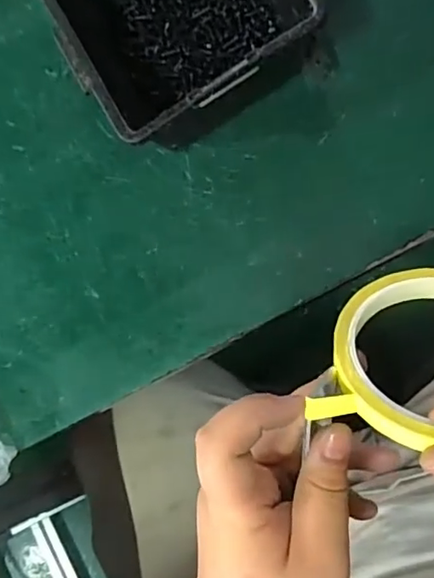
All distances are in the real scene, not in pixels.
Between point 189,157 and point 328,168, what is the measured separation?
0.277 ft

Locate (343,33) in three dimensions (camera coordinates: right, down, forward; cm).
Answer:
(7.5, -14.6, 34.5)

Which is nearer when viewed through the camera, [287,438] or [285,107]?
[287,438]

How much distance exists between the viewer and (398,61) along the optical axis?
0.336 metres

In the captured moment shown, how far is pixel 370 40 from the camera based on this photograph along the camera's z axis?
0.342 meters

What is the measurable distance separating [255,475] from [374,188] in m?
0.186

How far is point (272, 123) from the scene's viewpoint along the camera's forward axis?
0.348 metres

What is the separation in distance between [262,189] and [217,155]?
1.36 inches

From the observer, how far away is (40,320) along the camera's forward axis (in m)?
0.365

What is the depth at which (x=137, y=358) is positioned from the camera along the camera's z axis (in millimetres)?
346

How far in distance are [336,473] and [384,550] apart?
0.433ft

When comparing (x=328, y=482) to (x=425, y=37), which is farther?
(x=425, y=37)

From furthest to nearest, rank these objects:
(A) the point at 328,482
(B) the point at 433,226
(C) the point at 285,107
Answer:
(C) the point at 285,107, (B) the point at 433,226, (A) the point at 328,482

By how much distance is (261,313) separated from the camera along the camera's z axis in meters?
0.335

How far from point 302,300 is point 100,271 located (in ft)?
0.413

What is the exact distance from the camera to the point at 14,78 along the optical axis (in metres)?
0.395

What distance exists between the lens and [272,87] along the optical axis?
1.138ft

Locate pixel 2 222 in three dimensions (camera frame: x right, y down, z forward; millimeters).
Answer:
(-135, -40, 383)

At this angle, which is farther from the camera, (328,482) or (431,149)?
(431,149)

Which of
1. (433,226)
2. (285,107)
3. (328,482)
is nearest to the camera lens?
(328,482)

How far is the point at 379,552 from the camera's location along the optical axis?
322 mm

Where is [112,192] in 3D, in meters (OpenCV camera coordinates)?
(-0.062, -0.057, 0.366)

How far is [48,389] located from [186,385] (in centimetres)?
23.2
